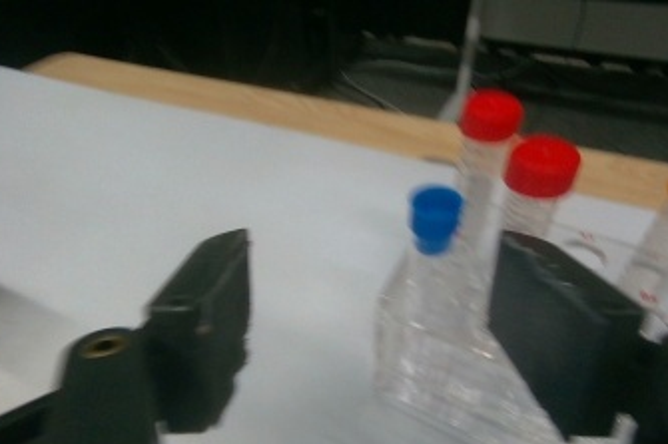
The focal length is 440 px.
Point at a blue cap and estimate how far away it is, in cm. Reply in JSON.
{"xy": [435, 200], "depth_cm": 13.5}
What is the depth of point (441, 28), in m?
1.977
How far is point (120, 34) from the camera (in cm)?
144.3
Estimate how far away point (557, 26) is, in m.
1.391
